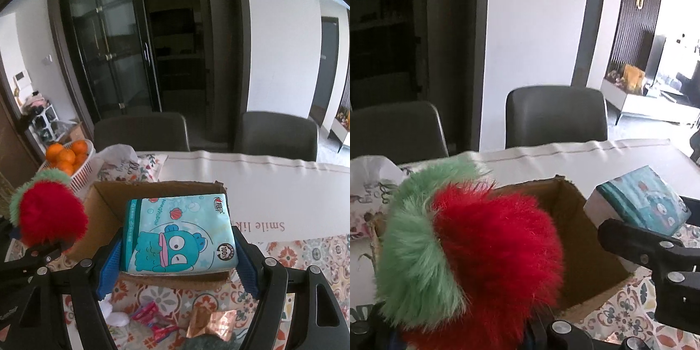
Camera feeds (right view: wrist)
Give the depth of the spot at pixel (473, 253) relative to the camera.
Roughly 2.8 in
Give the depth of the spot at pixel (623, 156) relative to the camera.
Roughly 27.7 in
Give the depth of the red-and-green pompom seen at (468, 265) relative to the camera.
Roughly 2.8 in
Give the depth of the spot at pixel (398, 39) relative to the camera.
Roughly 47.0 in
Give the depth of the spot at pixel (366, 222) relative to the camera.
Roughly 12.9 in
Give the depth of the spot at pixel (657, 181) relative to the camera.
Roughly 6.7 in
